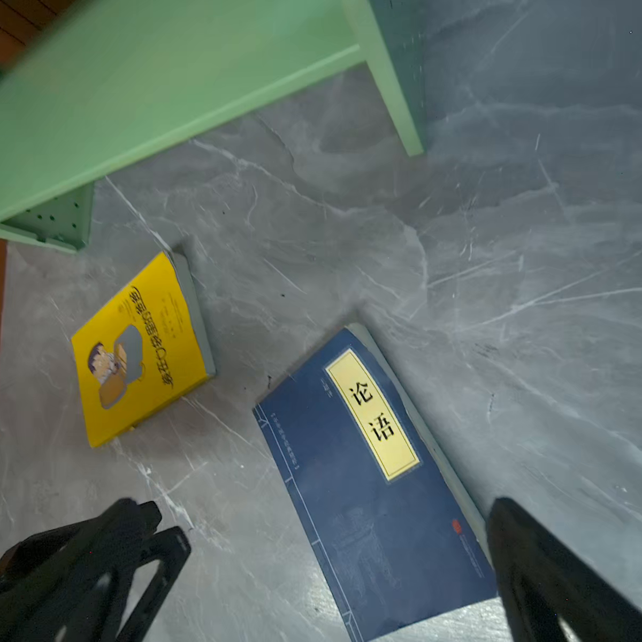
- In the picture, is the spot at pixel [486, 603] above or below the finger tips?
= below
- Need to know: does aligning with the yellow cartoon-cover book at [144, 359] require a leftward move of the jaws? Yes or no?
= yes
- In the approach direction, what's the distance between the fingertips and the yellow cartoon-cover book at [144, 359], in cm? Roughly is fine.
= 29
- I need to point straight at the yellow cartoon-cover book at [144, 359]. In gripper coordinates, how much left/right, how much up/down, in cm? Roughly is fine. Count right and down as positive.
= -19, 15
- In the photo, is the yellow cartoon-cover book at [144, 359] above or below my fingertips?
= above
